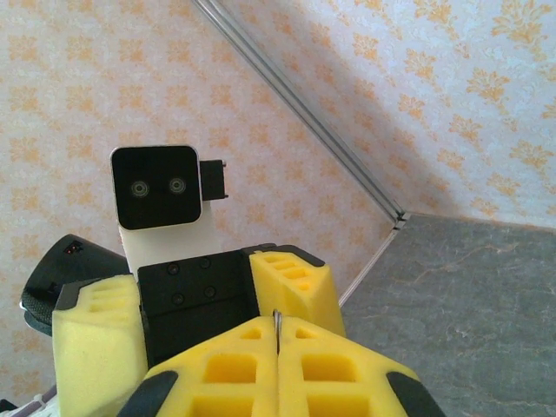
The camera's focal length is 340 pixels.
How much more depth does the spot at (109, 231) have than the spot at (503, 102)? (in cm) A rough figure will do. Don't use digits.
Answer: twenty-seven centimetres
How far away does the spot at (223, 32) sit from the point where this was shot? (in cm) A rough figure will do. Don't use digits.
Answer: seventy-four centimetres
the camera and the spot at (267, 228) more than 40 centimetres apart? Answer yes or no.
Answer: yes
